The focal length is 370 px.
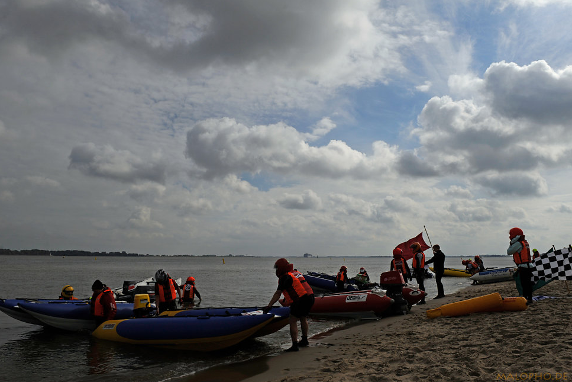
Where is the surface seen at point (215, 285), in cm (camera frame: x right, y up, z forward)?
(-558, -753, 2937)

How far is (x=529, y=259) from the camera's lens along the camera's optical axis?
8.02 m

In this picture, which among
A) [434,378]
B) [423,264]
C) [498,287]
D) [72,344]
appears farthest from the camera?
[498,287]

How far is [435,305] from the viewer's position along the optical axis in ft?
35.9

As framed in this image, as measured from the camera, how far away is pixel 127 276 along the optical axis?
4099 centimetres

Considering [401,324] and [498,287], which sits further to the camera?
[498,287]

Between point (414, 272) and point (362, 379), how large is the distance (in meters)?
8.34

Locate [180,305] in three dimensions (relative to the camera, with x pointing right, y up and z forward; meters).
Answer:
(-4.71, -5.13, 16.58)

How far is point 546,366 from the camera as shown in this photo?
13.4 feet

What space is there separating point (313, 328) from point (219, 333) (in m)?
3.72

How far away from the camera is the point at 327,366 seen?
5.47 m

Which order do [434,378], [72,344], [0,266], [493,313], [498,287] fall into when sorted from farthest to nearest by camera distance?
1. [0,266]
2. [498,287]
3. [72,344]
4. [493,313]
5. [434,378]

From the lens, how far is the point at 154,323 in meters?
8.04

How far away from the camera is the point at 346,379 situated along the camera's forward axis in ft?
15.4

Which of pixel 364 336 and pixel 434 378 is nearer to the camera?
pixel 434 378

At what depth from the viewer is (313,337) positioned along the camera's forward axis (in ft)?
29.5

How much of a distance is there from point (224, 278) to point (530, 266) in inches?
1370

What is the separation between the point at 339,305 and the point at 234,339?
443cm

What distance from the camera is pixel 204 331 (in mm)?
7490

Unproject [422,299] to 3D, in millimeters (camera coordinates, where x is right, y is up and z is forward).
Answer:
(4258, -3405, 11700)

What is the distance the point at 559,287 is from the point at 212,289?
1986 centimetres

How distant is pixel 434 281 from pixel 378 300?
22106 mm

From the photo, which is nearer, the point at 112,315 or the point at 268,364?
the point at 268,364
